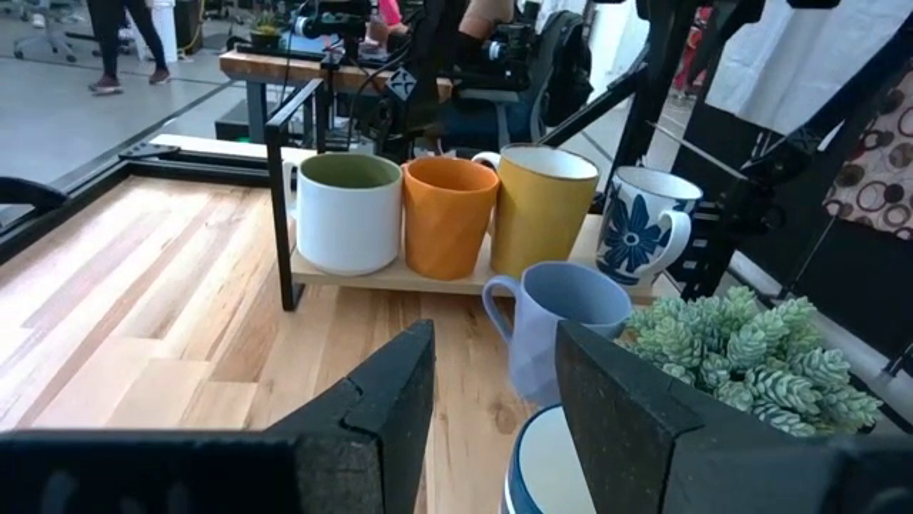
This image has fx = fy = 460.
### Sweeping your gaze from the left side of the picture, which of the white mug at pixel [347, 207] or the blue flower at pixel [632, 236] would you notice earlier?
the white mug

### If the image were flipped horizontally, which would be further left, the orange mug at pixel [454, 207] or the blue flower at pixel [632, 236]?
the blue flower

